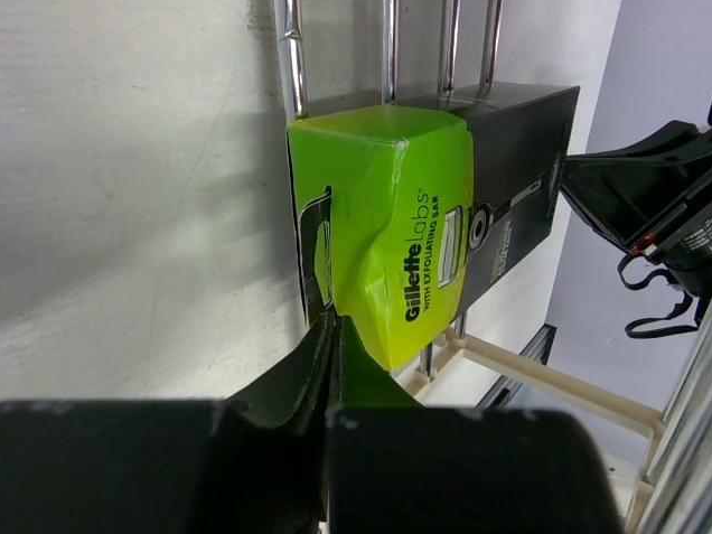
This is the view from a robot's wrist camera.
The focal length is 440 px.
[request] Which one's nearer, the spot at x=605, y=66 or the spot at x=705, y=253?
[reply] spot at x=705, y=253
[request] What's the depth to the spot at x=140, y=203? Measure in inches.
[reply] 6.4
[request] From the camera, how far is the spot at x=602, y=308? Measure in inches.
[reply] 31.3
[request] Estimate the camera's range to the spot at x=30, y=48. Measure in inches.
[reply] 5.0
[request] How far does the spot at x=149, y=214 lie from the point of view of this shot? Measure in inches.
[reply] 6.6
[request] The spot at x=261, y=177 closer than 19in to the lens?
[reply] yes
